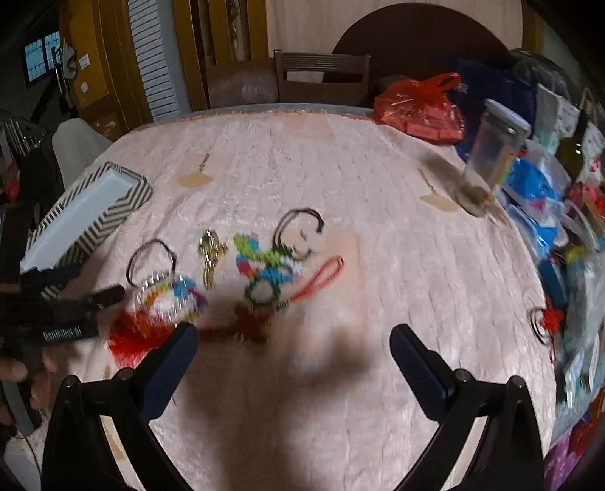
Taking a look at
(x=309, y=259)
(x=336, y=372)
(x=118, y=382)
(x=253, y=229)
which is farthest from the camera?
(x=253, y=229)

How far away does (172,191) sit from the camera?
1.029 ft

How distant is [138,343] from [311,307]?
167 millimetres

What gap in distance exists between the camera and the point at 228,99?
0.869m

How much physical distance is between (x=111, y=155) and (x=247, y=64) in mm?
691

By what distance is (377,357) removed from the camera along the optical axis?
169 mm

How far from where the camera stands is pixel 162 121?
0.571m

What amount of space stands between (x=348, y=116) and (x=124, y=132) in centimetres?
121.6

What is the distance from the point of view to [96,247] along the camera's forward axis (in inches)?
9.93

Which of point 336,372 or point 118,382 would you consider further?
point 336,372

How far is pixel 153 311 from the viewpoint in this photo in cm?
19.7

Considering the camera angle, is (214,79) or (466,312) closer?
(466,312)

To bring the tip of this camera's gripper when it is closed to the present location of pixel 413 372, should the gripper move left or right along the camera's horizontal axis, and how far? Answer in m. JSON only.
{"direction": "right", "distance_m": 0.049}

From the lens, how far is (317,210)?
0.890ft

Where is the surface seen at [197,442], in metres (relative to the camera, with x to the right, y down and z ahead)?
(-0.075, 0.145, 0.127)

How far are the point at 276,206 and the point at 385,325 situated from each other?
0.600ft

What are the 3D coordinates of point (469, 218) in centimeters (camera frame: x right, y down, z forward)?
(25.8, -5.8, 26.2)

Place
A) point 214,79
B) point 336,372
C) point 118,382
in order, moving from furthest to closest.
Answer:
point 214,79
point 336,372
point 118,382

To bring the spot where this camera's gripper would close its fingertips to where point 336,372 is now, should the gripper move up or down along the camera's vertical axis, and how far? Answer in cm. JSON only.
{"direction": "down", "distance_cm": 5.3}

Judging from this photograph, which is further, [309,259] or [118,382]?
[309,259]

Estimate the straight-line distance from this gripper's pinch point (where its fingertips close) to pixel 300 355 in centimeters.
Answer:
6.0

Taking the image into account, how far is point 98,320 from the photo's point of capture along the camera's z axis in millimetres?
187

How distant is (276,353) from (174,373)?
10.8 centimetres

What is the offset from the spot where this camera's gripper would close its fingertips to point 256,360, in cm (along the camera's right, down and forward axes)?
(-3.0, 4.6, 4.2)

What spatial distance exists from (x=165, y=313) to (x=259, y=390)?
0.378 feet

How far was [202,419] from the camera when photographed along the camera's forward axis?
0.460 ft

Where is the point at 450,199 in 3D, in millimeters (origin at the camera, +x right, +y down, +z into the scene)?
(245, -91, 289)
